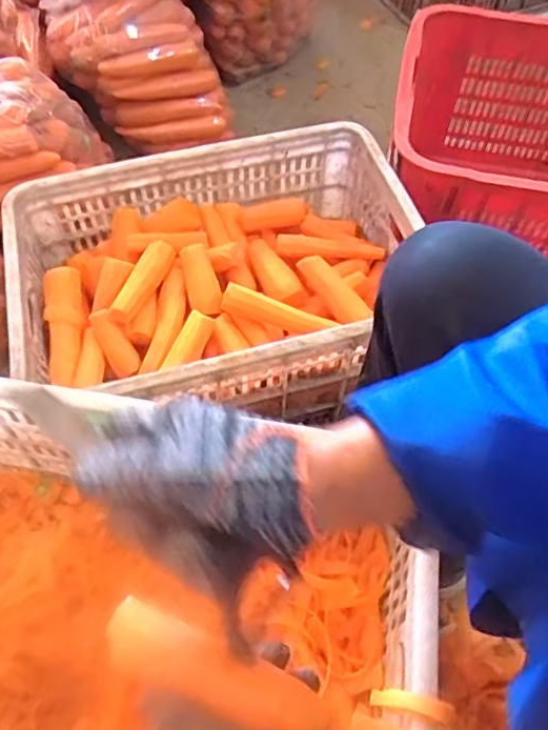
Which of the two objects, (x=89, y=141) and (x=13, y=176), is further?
(x=89, y=141)

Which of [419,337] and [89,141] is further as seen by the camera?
[89,141]

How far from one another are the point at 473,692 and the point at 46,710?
1.627 ft

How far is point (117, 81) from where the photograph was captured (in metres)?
1.155

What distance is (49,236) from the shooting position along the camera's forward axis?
0.918 metres

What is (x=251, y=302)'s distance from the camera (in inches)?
31.86

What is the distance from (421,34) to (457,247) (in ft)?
2.548

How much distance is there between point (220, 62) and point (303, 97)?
0.217 meters

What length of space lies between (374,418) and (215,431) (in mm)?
86

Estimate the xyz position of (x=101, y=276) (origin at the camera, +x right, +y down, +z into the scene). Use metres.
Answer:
(-0.245, -0.126, 0.863)

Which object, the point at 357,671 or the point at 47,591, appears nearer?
the point at 357,671

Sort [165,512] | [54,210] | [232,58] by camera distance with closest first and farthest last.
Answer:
[165,512], [54,210], [232,58]

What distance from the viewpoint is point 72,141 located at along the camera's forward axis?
99.9 cm

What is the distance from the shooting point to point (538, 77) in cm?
113.8

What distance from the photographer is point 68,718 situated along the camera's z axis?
2.326 ft

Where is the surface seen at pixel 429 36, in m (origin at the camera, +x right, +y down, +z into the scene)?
(0.278, -0.588, 1.080)

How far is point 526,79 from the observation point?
45.14 inches

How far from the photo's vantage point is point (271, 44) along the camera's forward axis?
1.441 metres

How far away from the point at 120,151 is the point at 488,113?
2.571 ft

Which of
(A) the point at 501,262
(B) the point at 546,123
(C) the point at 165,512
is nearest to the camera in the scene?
(C) the point at 165,512

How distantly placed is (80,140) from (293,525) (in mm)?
917

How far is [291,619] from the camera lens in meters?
0.662

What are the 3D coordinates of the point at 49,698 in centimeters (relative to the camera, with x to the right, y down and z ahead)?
(-25.1, 37.2, 71.1)
